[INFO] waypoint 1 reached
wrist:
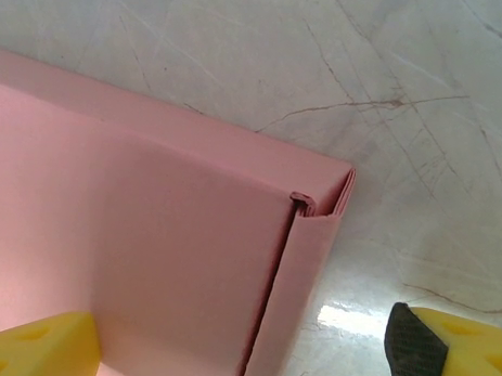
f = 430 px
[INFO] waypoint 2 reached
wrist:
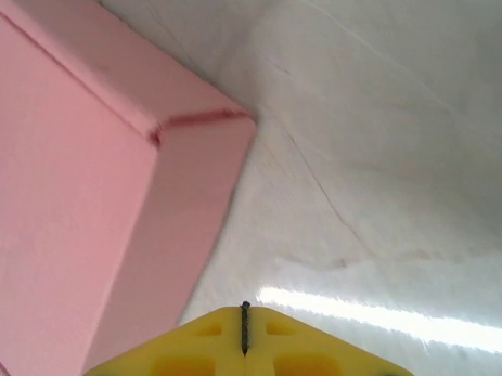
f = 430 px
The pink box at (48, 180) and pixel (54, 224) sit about 14 mm from each other.
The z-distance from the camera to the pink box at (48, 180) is 129 mm.
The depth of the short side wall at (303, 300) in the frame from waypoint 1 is 78 mm.
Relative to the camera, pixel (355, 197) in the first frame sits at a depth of 105 mm.
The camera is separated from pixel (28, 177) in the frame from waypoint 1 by 88 mm.
